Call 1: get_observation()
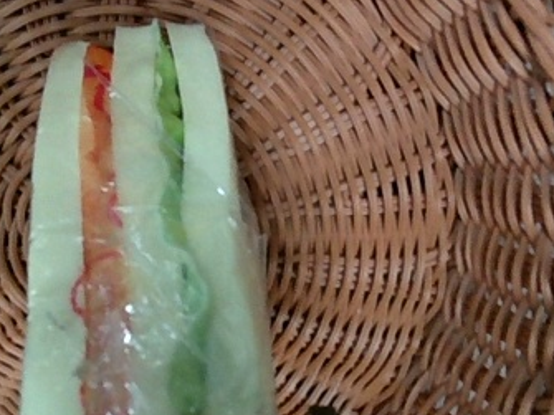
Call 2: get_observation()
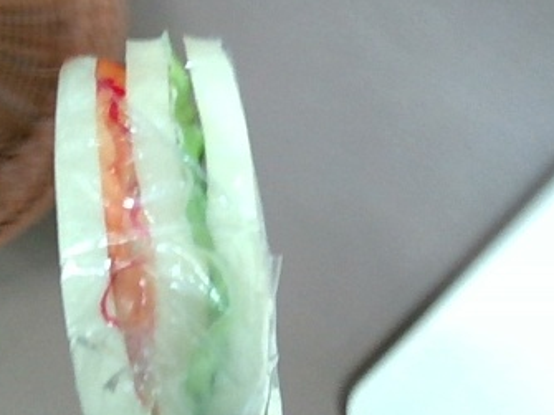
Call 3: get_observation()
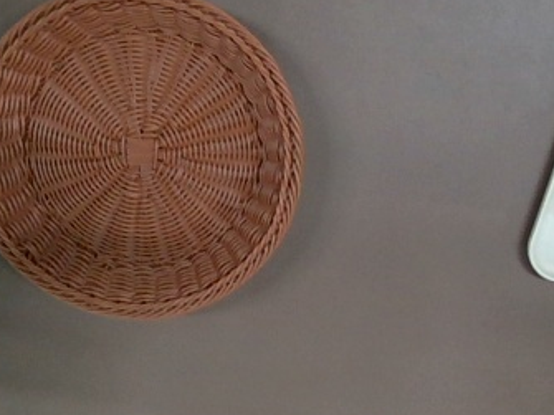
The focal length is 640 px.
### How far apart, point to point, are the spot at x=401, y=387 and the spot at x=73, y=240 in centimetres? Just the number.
35.5

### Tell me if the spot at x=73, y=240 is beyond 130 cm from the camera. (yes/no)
no

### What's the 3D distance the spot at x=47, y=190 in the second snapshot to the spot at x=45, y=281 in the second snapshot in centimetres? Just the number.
9.7

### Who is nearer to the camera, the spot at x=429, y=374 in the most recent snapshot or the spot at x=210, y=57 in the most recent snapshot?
spot at x=210, y=57 in the most recent snapshot

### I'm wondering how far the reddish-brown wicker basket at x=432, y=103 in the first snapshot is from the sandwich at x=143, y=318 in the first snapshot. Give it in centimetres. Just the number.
10.9

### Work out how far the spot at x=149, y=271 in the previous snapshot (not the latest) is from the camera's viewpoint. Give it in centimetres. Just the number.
12.9

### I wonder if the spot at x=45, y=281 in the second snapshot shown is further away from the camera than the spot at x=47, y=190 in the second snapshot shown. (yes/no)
yes

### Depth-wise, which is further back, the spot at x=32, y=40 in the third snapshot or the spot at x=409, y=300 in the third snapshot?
spot at x=409, y=300 in the third snapshot

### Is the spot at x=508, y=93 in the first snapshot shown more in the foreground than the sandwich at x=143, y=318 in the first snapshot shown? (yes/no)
no

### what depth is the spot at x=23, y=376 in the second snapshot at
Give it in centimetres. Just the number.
43.5

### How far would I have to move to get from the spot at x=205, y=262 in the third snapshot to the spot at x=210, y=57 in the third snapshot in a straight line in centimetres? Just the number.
18.6

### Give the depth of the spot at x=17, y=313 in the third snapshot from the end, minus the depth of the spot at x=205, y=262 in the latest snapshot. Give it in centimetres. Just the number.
-37.5

